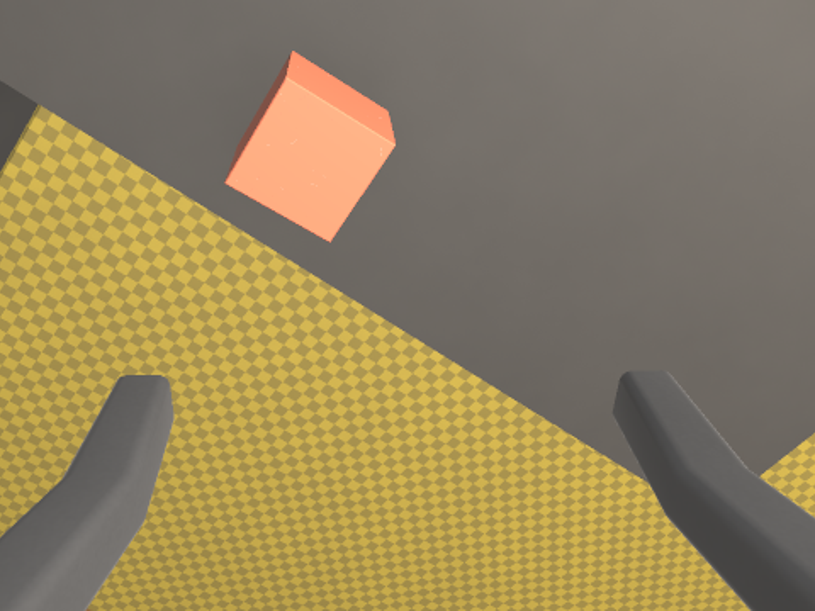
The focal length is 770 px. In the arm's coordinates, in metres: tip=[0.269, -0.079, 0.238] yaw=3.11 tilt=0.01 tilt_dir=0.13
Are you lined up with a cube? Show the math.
Cube: pixel (311, 148)
Where the gripper would land: (352, 31)
Error right in the picture ≈ -0.021 m
Error up in the picture ≈ -0.043 m
Picture right, in the arm's axes = (cos(yaw), sin(yaw)) = (cos(3.11), sin(3.11)) = (-1.000, 0.032)
Picture up, in the arm's axes = (-sin(yaw), cos(yaw)) = (-0.032, -1.000)
Move = error right × picture right + error up × picture up = -0.021 × (-1.000, 0.032) + (-0.043) × (-0.032, -1.000) = (0.022, 0.042) m
Target = tip + move = (0.269, -0.079) + (0.022, 0.042) = (0.291, -0.037) m
Distance to move = √(0.022² + 0.042²) = 0.047 m
Lined up (within 0.02 m)? 0.047 ≥ 0.02, so no
